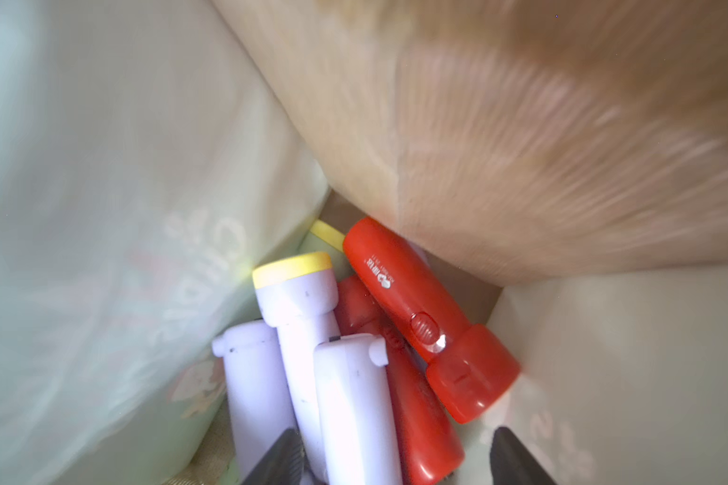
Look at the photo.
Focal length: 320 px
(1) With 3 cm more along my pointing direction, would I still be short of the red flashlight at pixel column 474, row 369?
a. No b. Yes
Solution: b.
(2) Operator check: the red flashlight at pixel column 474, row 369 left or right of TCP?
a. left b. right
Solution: b.
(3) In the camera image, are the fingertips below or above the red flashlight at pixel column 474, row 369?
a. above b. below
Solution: b.
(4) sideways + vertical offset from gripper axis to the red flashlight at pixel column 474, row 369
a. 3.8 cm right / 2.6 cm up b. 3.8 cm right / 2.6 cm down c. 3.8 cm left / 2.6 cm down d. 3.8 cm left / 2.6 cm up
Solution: b.
